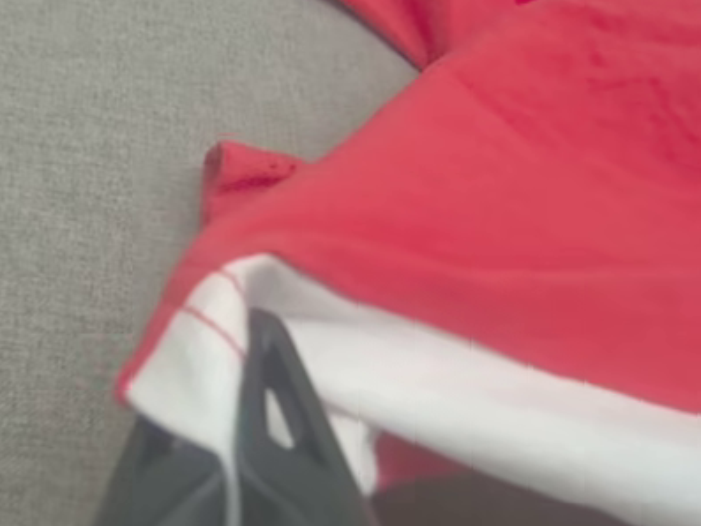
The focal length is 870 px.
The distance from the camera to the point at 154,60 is 9.7 inches.
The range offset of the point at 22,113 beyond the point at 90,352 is 1.4 inches.
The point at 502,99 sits 8.8 inches from the camera.
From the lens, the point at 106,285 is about 7.4 inches away.
